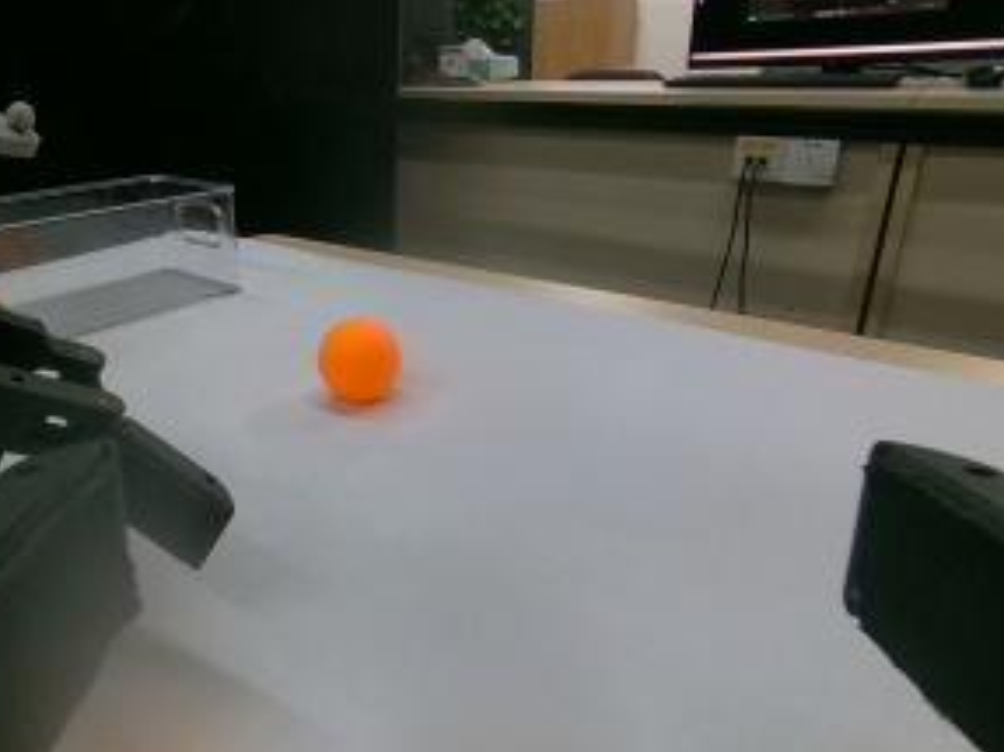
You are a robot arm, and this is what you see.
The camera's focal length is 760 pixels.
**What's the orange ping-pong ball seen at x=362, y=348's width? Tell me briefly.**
I'd say 3.7cm.

